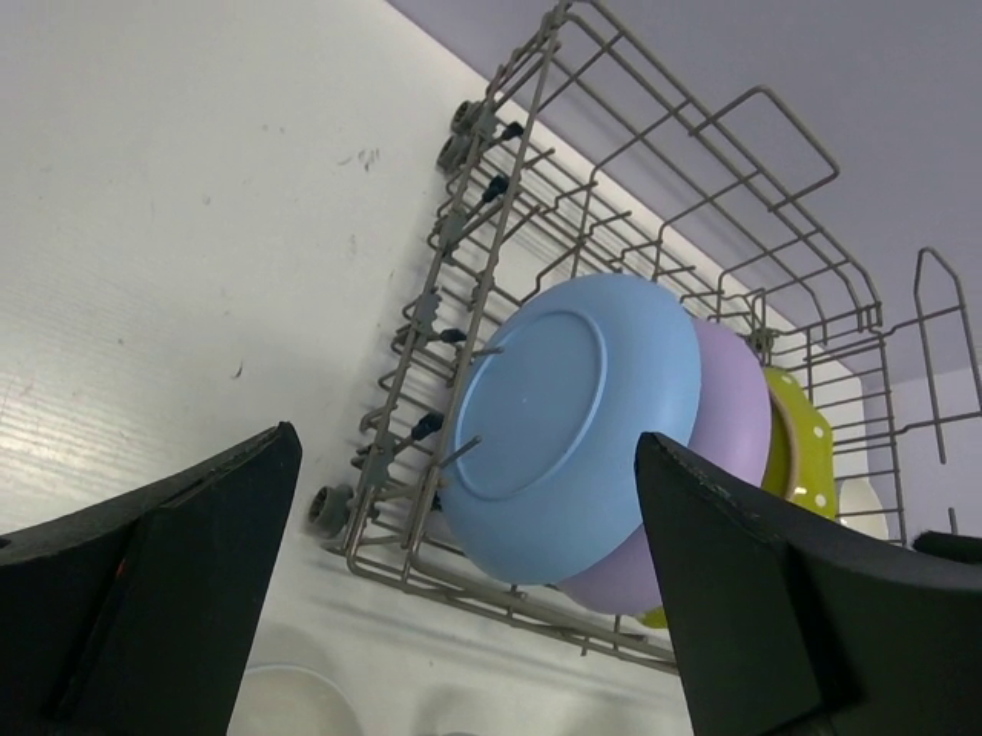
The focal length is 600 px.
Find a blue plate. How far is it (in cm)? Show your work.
Location: (594, 371)
Opposite edges: (486, 571), (649, 282)
Apparent size = √((649 - 486)² + (571 - 282)²) = 332 px
True size ≈ 18.6 cm
Distance = focal length · true size / apparent size = 600 · 18.6 / 332 = 33.6 cm
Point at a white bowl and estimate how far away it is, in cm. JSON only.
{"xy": [284, 698], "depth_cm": 33.0}
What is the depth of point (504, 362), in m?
0.381
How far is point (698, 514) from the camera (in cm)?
10.6
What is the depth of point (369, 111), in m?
0.507
